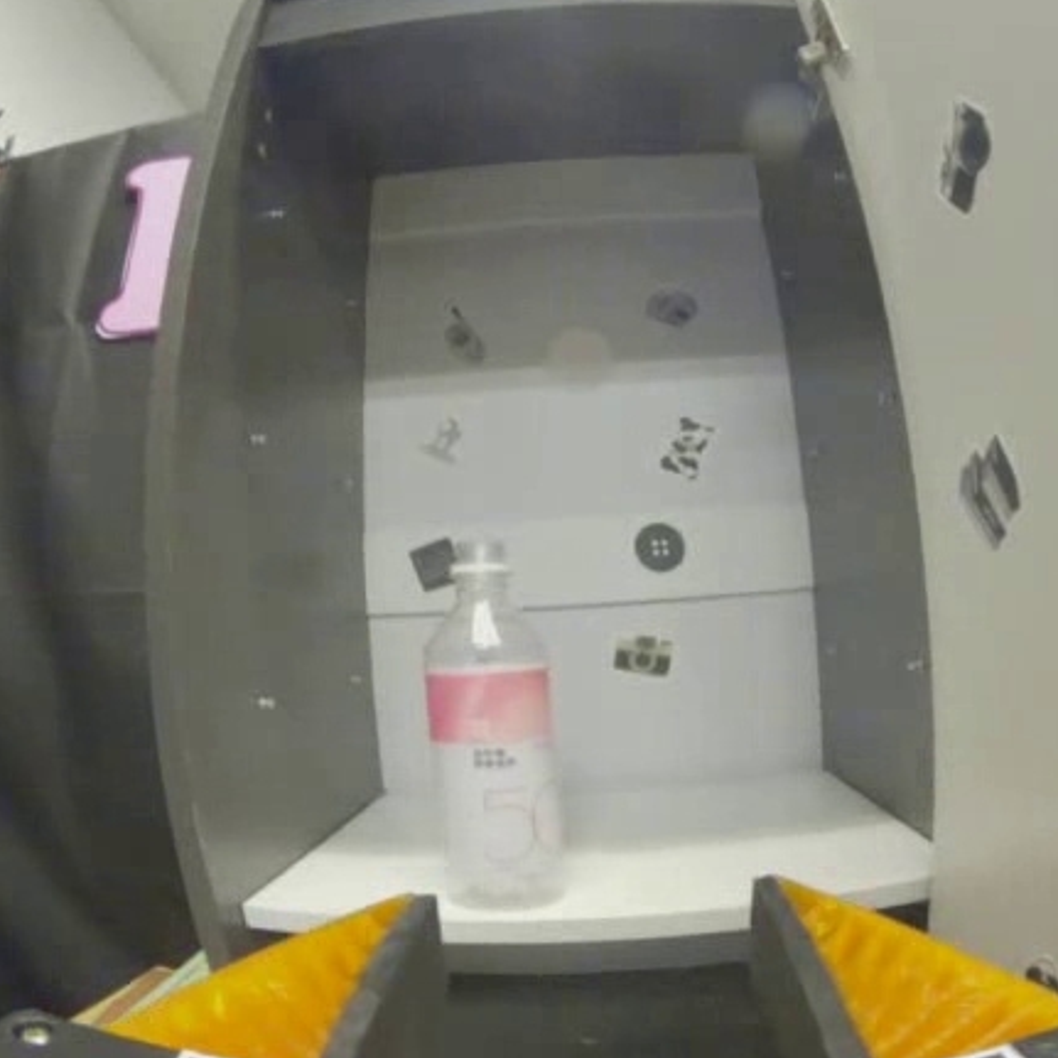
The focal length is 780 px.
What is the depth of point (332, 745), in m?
0.51
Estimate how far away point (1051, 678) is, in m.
0.23
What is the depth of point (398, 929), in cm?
12.2
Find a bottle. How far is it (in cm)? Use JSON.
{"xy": [487, 656], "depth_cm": 36.2}
